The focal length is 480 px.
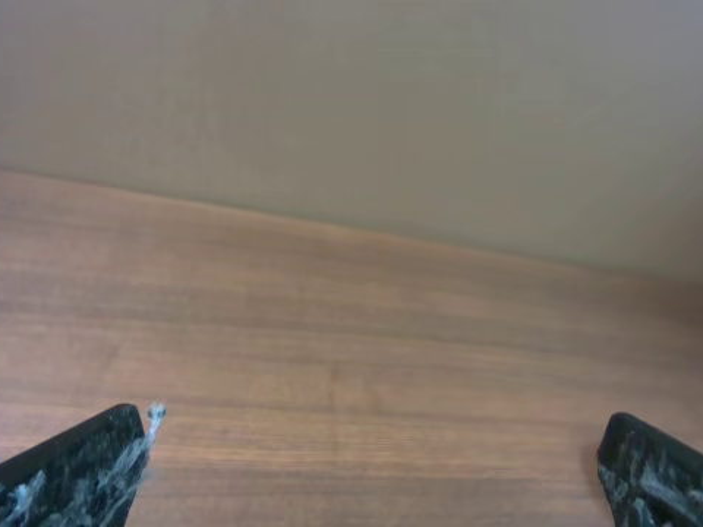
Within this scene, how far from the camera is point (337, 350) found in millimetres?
416

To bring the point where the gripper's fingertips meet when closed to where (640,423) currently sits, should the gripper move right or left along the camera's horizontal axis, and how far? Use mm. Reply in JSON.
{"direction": "right", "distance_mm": 48}

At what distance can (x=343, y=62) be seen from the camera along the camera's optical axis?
0.545 meters

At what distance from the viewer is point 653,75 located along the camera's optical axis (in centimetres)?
58.2

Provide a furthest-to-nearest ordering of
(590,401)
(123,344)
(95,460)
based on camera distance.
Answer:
(590,401) → (123,344) → (95,460)

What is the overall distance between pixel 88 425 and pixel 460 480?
0.297 metres

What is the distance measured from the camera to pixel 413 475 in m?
0.320

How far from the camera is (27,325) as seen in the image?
0.362 metres

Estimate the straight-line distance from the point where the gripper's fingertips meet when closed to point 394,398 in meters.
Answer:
0.297

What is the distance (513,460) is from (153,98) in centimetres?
52.0

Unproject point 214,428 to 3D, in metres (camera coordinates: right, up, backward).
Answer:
(-0.090, -0.109, -0.320)

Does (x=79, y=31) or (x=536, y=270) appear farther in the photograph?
(x=536, y=270)

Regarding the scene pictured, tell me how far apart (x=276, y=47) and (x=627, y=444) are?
54.1 cm

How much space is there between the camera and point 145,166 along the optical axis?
586mm

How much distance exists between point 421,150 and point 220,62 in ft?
0.845

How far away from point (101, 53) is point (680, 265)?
0.867 metres

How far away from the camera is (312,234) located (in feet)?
1.960

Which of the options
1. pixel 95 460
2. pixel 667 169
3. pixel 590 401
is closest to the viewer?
pixel 95 460

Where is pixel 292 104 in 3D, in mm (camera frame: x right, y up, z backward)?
(-69, 187, -565)

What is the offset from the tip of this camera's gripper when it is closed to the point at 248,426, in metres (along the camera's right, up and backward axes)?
(-0.074, -0.077, -0.232)

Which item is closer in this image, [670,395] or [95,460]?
[95,460]

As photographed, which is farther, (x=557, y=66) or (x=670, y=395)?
(x=557, y=66)

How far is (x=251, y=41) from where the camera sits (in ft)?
1.726

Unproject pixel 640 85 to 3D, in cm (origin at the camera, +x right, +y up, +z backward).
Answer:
(37.3, 22.9, -58.7)

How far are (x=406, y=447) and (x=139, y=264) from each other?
300mm

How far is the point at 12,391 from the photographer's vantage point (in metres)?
0.311

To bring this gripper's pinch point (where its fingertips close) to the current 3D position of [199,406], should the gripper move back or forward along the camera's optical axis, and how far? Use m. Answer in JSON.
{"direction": "forward", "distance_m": 0.238}
